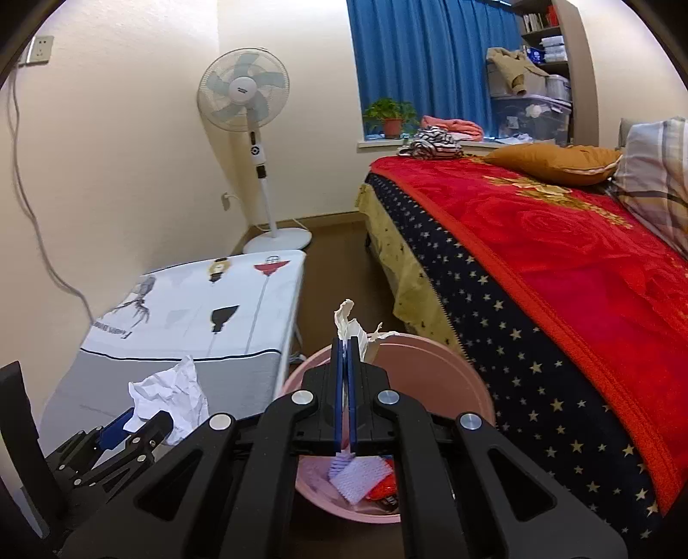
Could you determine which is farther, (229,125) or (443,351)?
(229,125)

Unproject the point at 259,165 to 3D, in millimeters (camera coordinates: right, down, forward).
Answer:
(-421, -591, 1196)

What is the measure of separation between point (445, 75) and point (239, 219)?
6.537 feet

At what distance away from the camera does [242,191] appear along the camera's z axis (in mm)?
1455

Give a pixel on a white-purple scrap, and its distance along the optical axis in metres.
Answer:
(361, 475), 0.334 metres

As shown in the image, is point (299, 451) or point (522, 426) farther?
point (522, 426)

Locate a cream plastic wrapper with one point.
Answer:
(350, 325)

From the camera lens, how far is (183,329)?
0.398m

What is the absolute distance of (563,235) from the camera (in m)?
0.254

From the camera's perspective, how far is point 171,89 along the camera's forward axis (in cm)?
64.5

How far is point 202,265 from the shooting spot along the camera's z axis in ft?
1.901

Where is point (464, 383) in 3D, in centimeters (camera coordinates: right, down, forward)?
(15.0, 12.6, 28.8)

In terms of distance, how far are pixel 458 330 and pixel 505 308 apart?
0.102 m

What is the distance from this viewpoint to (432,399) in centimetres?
34.1

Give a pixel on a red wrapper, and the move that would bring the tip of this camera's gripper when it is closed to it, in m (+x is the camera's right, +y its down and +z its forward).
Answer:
(385, 486), offset (0.064, 0.283, 0.190)

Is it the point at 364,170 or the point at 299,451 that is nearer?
the point at 299,451

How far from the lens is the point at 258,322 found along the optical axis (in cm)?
39.2

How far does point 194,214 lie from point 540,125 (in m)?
2.316

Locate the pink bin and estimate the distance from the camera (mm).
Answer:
(451, 366), 307 mm

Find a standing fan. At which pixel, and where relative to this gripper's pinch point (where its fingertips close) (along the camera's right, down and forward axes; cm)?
[253, 129], offset (-44.3, -79.0, 96.5)

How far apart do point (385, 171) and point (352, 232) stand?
76.5 centimetres

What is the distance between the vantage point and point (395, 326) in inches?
34.85
